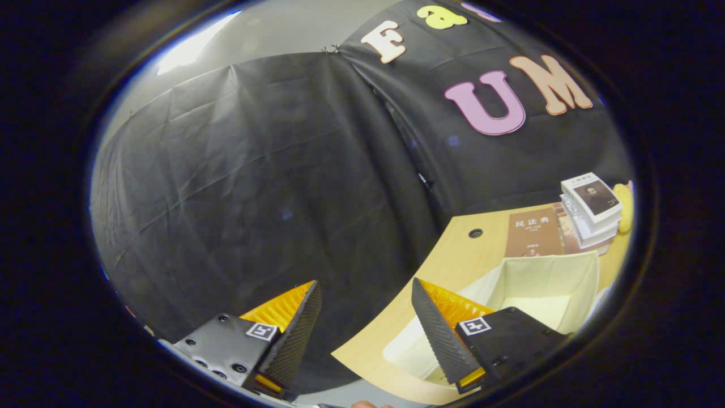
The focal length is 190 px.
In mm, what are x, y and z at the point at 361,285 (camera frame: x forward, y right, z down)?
(705, -20, 350)

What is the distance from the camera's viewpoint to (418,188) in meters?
0.897

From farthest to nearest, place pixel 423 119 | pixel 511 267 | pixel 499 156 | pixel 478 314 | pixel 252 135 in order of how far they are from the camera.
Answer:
pixel 423 119, pixel 499 156, pixel 252 135, pixel 511 267, pixel 478 314

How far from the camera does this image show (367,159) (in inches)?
31.52

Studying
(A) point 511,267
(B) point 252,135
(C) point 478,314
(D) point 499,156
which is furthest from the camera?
(D) point 499,156

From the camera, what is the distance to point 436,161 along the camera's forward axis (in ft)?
2.930

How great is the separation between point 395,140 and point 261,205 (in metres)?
0.706

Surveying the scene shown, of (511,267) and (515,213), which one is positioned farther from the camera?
(515,213)

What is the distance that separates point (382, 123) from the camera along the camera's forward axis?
85.0 cm

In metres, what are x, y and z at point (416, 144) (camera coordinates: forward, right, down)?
(0.916, 0.269, -0.410)

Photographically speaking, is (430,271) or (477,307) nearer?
(477,307)

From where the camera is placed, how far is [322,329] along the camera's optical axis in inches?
22.53

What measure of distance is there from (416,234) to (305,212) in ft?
1.816

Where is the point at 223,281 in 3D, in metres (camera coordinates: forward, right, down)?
(0.435, -0.475, 0.269)

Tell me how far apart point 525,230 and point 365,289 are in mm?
650

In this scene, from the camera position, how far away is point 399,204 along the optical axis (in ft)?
2.902

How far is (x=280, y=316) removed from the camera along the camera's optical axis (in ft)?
0.259

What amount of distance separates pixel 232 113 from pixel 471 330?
88.6cm

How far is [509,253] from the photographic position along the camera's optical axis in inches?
15.96

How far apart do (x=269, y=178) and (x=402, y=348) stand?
70.0 centimetres

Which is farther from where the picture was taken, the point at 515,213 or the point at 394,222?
the point at 394,222

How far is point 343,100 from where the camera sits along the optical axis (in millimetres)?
773

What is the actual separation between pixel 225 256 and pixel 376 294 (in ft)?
2.057
